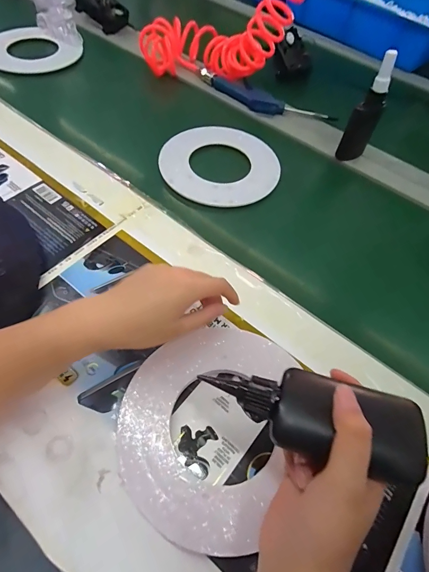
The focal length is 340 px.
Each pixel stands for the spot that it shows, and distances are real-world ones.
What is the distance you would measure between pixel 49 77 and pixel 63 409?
67.7 centimetres

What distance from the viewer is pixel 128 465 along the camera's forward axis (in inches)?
11.89

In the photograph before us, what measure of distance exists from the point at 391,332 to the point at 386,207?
22.8cm

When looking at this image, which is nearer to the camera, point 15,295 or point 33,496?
point 33,496

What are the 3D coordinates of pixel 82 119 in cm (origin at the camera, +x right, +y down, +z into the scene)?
(-28.4, -35.9, 72.6)

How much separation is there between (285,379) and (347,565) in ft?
0.358

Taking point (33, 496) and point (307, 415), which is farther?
point (33, 496)

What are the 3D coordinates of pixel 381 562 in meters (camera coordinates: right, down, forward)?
(0.140, 0.233, 0.279)

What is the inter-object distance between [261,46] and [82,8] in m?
0.441

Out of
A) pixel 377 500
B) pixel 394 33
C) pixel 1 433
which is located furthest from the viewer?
pixel 394 33

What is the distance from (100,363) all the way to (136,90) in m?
0.621

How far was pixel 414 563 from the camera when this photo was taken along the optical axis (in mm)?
282

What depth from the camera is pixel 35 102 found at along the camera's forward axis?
0.699 meters

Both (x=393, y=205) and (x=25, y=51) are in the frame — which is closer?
(x=393, y=205)

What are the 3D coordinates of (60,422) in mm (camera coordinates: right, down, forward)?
(-149, 132, 320)

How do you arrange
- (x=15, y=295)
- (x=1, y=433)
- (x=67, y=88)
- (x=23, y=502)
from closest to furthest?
(x=23, y=502) < (x=1, y=433) < (x=15, y=295) < (x=67, y=88)

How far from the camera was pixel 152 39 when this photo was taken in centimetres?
67.1

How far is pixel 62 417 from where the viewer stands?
323 mm

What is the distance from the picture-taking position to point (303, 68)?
722 mm

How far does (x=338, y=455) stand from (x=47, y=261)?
38.5 cm

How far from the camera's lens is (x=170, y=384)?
0.334 m

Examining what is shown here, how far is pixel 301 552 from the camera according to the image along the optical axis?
7.60 inches

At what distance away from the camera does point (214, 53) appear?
68.7 centimetres
